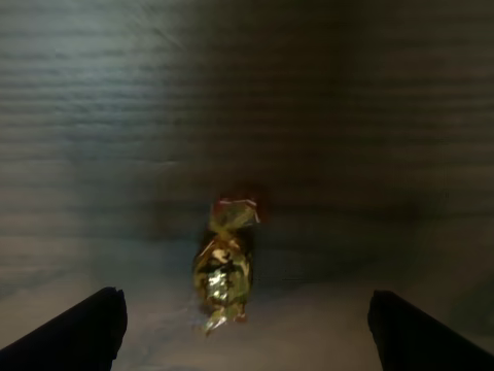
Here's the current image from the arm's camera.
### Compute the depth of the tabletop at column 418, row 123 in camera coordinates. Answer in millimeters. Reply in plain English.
The tabletop at column 418, row 123 has a depth from the camera of 110 mm.

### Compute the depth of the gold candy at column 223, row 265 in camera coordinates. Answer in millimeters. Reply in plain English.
The gold candy at column 223, row 265 has a depth from the camera of 112 mm.

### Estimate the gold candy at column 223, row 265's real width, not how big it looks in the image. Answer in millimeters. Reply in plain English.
Width-wise, the gold candy at column 223, row 265 comes in at 20 mm.

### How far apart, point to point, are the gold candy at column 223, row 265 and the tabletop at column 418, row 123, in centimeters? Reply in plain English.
Between the gold candy at column 223, row 265 and the tabletop at column 418, row 123, the distance is 7.9 cm.

